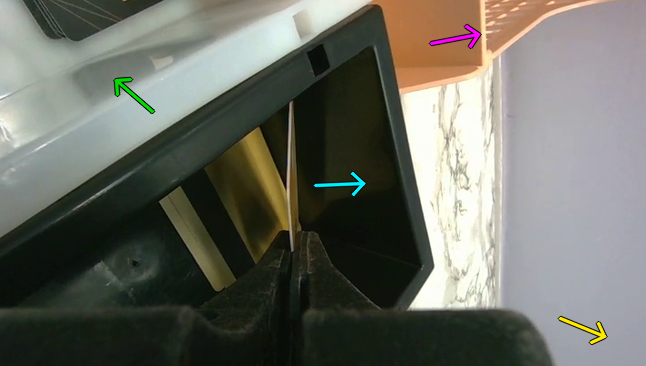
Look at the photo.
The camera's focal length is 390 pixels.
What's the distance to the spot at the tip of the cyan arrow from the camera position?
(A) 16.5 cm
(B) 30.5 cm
A
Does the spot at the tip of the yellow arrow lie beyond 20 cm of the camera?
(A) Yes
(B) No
A
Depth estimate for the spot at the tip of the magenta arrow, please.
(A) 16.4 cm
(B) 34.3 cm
A
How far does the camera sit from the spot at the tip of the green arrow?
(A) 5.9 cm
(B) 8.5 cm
B
